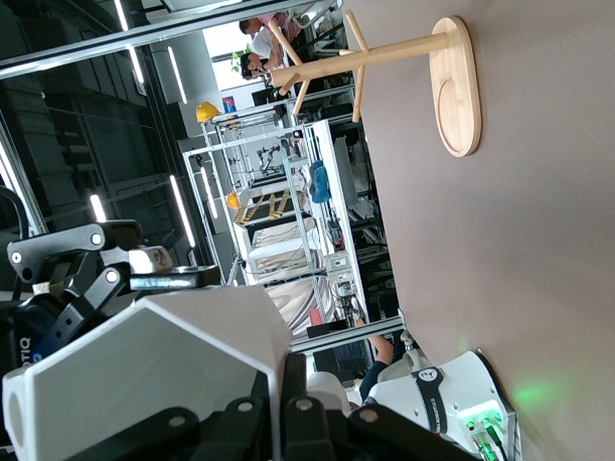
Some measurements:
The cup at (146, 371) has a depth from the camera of 16.4 cm.
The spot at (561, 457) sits 60.3 cm from the camera.
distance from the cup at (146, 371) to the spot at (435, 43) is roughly 64.4 cm
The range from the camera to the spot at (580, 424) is 53.4 cm.
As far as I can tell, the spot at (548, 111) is 45.0 cm from the camera.
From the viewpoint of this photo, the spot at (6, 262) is 29.2 cm away.
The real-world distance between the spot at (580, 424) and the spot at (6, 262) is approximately 69.8 cm.
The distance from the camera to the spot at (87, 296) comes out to 23.0 cm.
